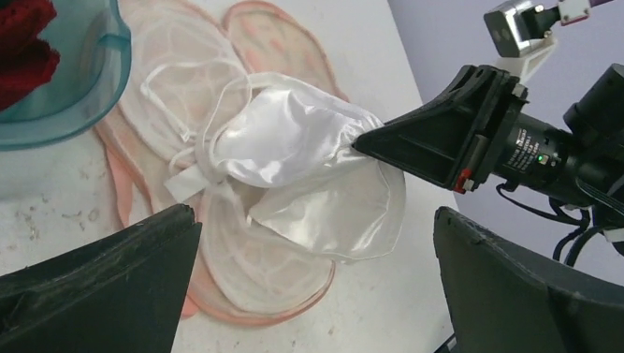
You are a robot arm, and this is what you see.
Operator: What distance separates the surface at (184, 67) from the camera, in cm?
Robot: 39.8
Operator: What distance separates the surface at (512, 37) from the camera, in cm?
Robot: 30.0
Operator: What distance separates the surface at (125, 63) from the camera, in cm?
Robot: 26.2
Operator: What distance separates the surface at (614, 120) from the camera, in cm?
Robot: 28.0
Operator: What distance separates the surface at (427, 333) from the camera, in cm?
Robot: 56.3
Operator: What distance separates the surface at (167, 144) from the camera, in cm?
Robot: 36.3
